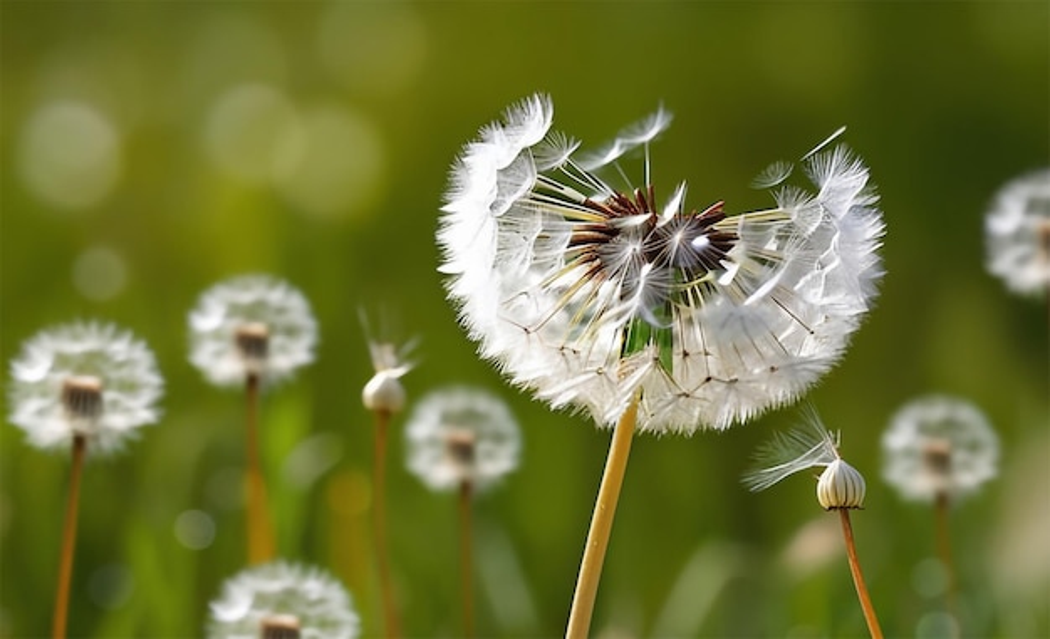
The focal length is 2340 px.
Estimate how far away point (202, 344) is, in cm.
29.2
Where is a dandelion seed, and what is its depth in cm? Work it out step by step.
Pixel: (653, 277)
Edge pixels: (438, 240), (868, 307)
Span in pixels = sqrt((868 - 438)**2 + (307 - 240)**2) = 435 px
True span ~ 4.3 cm
Distance from the camera = focal length * true span / span in pixels = 2340 * 4.3 / 435 = 23.1 cm
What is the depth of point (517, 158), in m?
0.24
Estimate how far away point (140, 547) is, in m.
0.32
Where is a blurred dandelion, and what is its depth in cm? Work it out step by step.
Pixel: (250, 359)
Edge pixels: (250, 275), (257, 561)
Span in pixels = sqrt((257 - 250)**2 + (561 - 275)**2) = 286 px
True span ~ 3.5 cm
Distance from the camera = focal length * true span / span in pixels = 2340 * 3.5 / 286 = 28.6 cm
